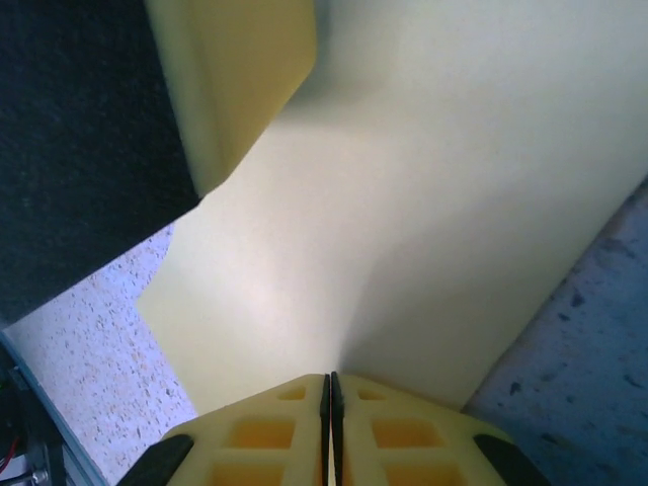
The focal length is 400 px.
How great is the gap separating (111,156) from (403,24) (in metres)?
0.055

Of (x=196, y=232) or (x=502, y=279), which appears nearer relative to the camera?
(x=502, y=279)

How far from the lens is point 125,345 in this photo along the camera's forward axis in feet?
0.603

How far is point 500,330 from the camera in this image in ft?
0.223

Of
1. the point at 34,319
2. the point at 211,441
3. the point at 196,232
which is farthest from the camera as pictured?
the point at 34,319

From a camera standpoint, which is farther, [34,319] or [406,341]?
[34,319]

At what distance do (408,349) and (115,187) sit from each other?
0.061 meters

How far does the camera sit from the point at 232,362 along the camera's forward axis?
4.77 inches

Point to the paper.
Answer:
(425, 182)

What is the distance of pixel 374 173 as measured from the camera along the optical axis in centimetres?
8.0

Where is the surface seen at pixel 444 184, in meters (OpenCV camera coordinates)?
(0.021, -0.011, 0.071)

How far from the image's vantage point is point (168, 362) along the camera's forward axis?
0.156 metres

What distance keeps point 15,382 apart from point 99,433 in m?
0.185

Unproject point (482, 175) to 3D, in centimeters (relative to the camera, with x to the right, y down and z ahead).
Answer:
(2.6, -1.2, 6.6)

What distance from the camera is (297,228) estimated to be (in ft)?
0.318

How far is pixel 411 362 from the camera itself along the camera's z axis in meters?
0.081

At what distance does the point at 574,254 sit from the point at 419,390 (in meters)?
0.040

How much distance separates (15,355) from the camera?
37.4cm
